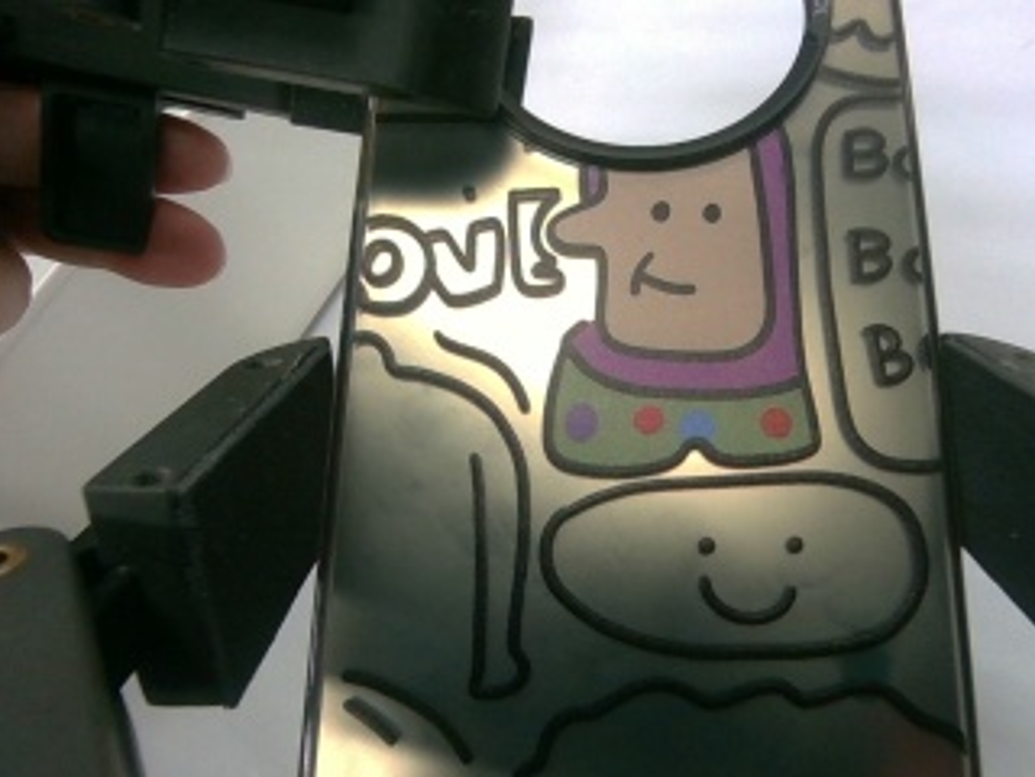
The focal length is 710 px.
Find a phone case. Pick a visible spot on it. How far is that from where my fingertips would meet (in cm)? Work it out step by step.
Where the fingertips would meet: pixel (636, 429), depth ≈ 11.2 cm
Phone case: pixel (642, 590), depth ≈ 8.3 cm
Ahead = object depth - fingertip depth = 8.3 - 11.2 = -2.9 cm
Right of the fingertips ≈ -0.2 cm
Down from the fingertips ≈ 1.8 cm
Straight-line distance = √(ahead² + right² + down²) = √((-2.9)² + (-0.2)² + 1.8²) = 3.4 cm
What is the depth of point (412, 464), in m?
0.088
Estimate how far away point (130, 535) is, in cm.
6.4
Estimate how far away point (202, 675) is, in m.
0.071
